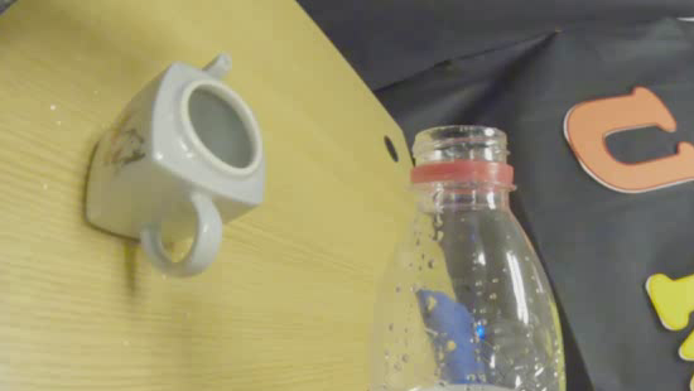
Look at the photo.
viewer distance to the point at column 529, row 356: 8.7 centimeters
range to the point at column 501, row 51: 102.2 centimeters
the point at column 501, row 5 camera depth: 94.7 centimeters
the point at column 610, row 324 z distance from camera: 53.7 centimeters
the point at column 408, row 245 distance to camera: 10.9 centimeters
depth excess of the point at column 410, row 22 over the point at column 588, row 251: 33.6 centimeters
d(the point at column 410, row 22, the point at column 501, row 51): 27.3 centimeters
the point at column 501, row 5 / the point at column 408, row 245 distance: 110.2 centimeters
